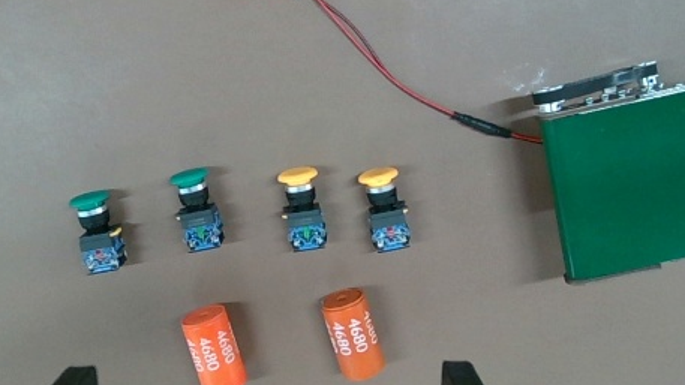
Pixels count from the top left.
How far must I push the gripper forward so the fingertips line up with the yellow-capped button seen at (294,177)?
approx. 39.2 cm
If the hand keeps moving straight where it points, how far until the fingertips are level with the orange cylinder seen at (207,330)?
approx. 39.1 cm
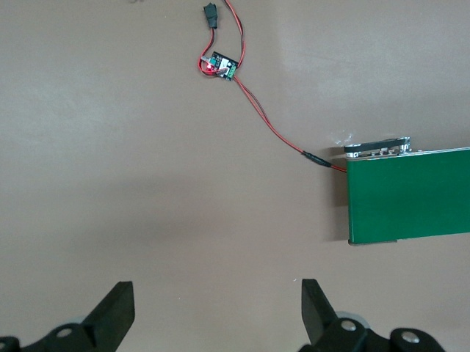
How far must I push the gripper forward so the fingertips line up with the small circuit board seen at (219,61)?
approx. 36.1 cm
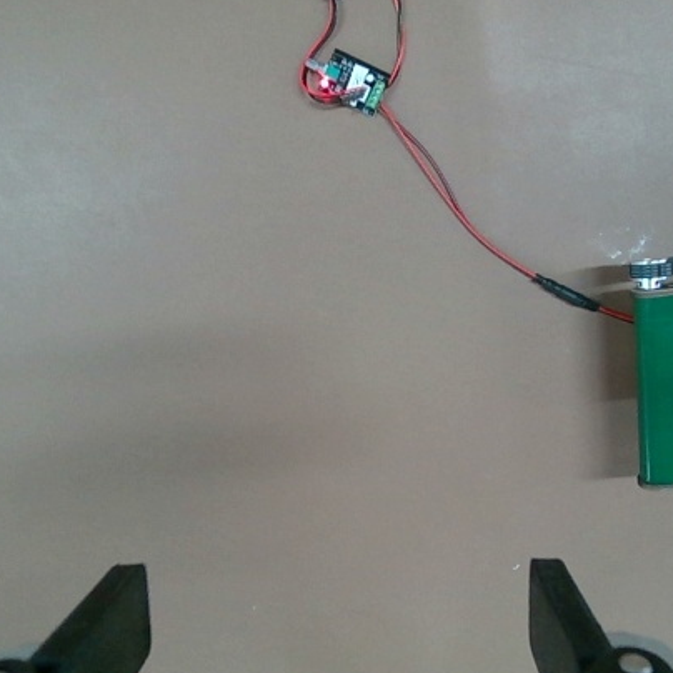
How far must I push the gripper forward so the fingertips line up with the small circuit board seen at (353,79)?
approx. 36.4 cm
